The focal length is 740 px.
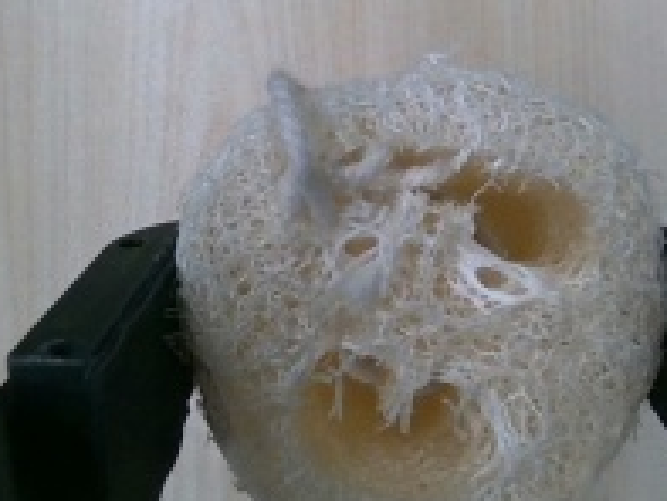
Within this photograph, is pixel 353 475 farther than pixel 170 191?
No

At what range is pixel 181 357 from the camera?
8.8 centimetres

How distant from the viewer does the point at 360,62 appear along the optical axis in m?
0.179

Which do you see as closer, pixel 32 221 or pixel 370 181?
pixel 370 181

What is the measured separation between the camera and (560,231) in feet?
0.236

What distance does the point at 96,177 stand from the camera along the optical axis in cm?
18.8

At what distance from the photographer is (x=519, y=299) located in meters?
0.071

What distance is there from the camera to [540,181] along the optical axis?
0.228 feet

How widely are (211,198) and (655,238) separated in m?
0.045

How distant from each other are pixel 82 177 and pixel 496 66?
107mm

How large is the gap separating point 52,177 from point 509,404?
0.151 meters

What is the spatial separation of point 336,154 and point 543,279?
2.4 cm

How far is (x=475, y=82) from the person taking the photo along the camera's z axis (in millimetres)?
69

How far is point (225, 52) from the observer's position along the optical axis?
0.184 metres

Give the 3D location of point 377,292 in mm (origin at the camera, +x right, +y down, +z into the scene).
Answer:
(4, 4, 70)

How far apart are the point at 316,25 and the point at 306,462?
131 mm

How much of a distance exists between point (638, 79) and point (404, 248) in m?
0.128

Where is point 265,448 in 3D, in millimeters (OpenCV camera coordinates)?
(-7, 20, 75)

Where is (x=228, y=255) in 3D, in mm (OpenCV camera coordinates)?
(-10, 0, 71)

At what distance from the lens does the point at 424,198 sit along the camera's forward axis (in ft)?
0.229

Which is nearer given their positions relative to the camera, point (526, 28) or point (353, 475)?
point (353, 475)
